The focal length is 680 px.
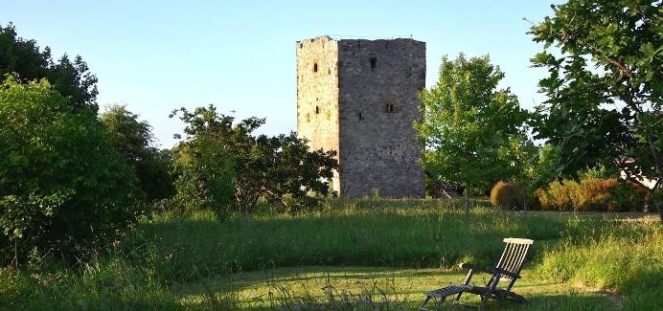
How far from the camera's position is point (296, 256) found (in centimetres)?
1186

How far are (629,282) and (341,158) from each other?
24.6 metres

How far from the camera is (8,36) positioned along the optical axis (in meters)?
18.4

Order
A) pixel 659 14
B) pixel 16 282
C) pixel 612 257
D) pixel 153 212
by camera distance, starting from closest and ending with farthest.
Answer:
pixel 659 14 → pixel 16 282 → pixel 612 257 → pixel 153 212

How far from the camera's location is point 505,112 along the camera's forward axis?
506cm

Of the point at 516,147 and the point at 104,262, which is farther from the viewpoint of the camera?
the point at 516,147

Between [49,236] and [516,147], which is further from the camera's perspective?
[516,147]

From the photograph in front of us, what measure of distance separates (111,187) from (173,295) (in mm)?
4070

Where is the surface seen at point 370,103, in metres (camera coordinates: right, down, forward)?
(1.87, -2.50, 32.81)

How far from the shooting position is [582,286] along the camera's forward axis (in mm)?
8945

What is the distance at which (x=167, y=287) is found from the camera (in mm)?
7336

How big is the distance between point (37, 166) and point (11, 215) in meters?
0.91

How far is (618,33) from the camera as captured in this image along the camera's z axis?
531 cm

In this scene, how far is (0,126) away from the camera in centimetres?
1058

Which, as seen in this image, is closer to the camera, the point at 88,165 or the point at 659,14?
the point at 659,14

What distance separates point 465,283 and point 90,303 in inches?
161

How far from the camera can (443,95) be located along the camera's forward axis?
26.2 m

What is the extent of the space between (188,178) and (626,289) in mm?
12522

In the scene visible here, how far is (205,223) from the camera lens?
1548 cm

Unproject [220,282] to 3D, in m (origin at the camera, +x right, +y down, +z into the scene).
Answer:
(-1.39, 1.61, 8.58)

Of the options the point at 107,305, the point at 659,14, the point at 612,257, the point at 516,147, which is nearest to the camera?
the point at 659,14

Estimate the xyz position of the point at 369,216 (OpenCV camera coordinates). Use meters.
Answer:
(0.88, 1.43, 15.85)

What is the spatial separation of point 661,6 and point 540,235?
30.3 feet
